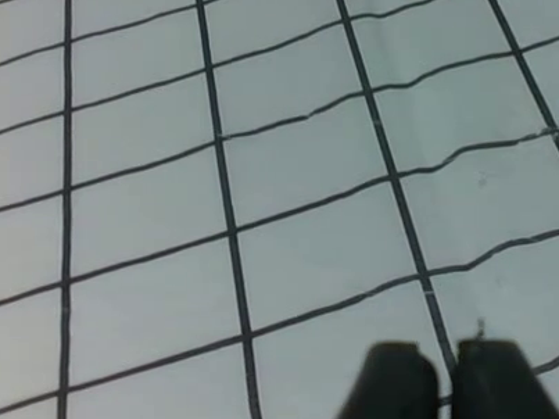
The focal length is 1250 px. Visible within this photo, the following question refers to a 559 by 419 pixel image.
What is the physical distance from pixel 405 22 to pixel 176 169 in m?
0.086

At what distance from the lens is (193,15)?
0.420 m

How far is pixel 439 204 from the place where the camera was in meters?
0.327

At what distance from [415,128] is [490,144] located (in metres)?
0.023

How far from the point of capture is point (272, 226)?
1.106 feet

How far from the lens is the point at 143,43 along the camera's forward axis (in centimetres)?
41.5

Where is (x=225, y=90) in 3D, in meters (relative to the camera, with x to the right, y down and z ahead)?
(-0.017, -0.036, 0.386)

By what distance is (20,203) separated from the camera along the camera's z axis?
371 millimetres

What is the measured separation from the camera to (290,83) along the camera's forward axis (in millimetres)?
380

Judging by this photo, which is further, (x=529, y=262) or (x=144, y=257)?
(x=144, y=257)

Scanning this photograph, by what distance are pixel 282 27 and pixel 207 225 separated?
0.288 feet

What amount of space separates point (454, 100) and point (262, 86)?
0.061 metres

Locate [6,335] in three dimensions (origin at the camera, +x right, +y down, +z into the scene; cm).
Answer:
(-7.0, 3.2, 33.7)

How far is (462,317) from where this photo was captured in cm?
29.9

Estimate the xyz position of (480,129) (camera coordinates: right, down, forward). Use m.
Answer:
(0.056, -0.022, 0.345)

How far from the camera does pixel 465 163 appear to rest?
1.103ft

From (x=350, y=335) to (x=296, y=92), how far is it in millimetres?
98

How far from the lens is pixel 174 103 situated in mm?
387
